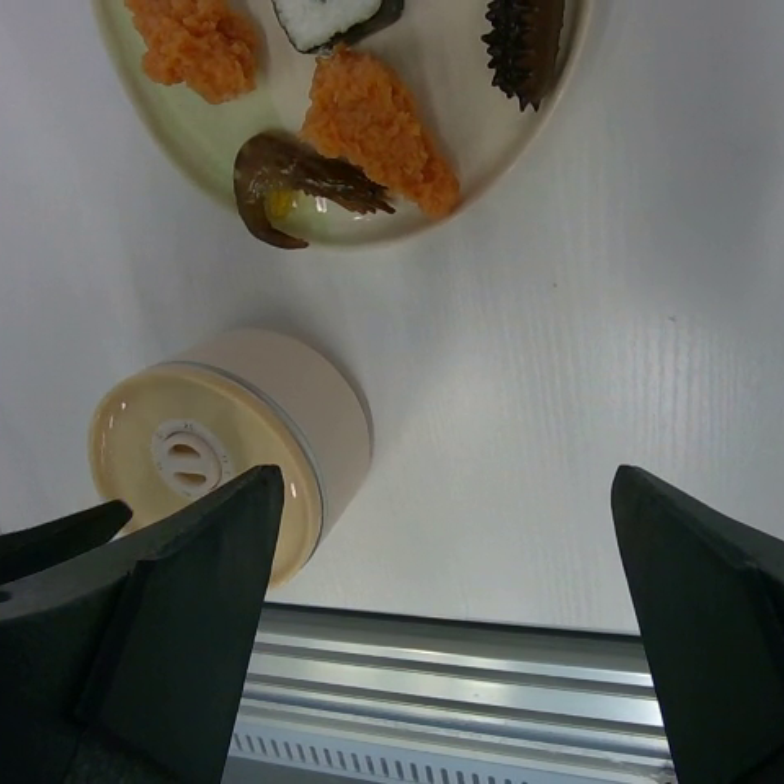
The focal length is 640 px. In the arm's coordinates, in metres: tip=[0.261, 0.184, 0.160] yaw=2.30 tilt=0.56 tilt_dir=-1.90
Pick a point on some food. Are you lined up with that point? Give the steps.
Food: at (201, 44)
Going straight down, the gripper lands at: (549, 319)
Offset right in the picture: about -0.126 m
Offset up in the picture: about 0.108 m
Picture right, in the arm's axes = (cos(yaw), sin(yaw)) = (cos(2.30), sin(2.30)) = (-0.666, 0.746)
Picture up, in the arm's axes = (-sin(yaw), cos(yaw)) = (-0.746, -0.666)
Move = offset right * picture right + offset up * picture up = -0.126 * (-0.666, 0.746) + 0.108 * (-0.746, -0.666) = (0.003, -0.166) m
Target = tip + move = (0.261, 0.184) + (0.003, -0.166) = (0.264, 0.018) m
Length of the move = sqrt(0.003^2 + (-0.166)^2) = 0.166 m
Lined up (within 0.02 m)? 0.166 >= 0.02, so no
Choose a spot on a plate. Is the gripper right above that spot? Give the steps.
Plate: at (436, 49)
Going straight down, the gripper lands at: (549, 319)
Offset right in the picture: about -0.046 m
Offset up in the picture: about 0.107 m
Picture right, in the arm's axes = (cos(yaw), sin(yaw)) = (cos(2.30), sin(2.30)) = (-0.666, 0.746)
Picture up, in the arm's axes = (-sin(yaw), cos(yaw)) = (-0.746, -0.666)
Move = offset right * picture right + offset up * picture up = -0.046 * (-0.666, 0.746) + 0.107 * (-0.746, -0.666) = (-0.049, -0.106) m
Target = tip + move = (0.261, 0.184) + (-0.049, -0.106) = (0.212, 0.078) m
Length of the move = sqrt((-0.049)^2 + (-0.106)^2) = 0.117 m
Lined up (within 0.02 m)? 0.117 >= 0.02, so no
